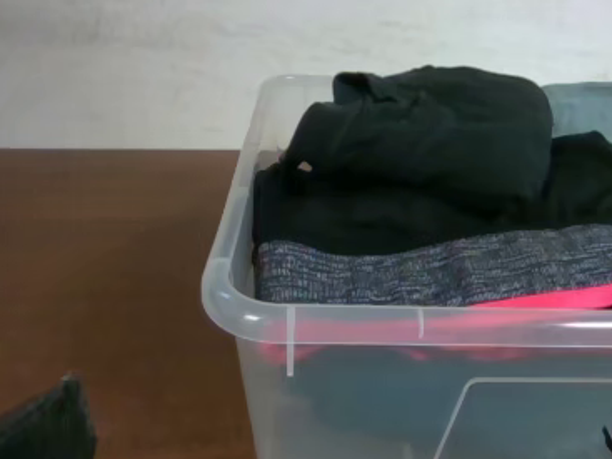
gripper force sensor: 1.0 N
**I want to know how far the white wall at pixel x=74, y=14 is from the camera. I need it in inches. Format: JSON**
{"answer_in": 21.7}

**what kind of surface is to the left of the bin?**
it's a dark brown surface that looks like wood.

**distance from camera to the surface at x=214, y=383? I need it in inches. Format: JSON**
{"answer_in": 13.0}

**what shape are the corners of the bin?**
the bin's corners are rounded.

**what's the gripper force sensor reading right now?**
the gripper force sensor reads 1.0 N.

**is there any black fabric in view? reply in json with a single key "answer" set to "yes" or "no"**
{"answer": "yes"}

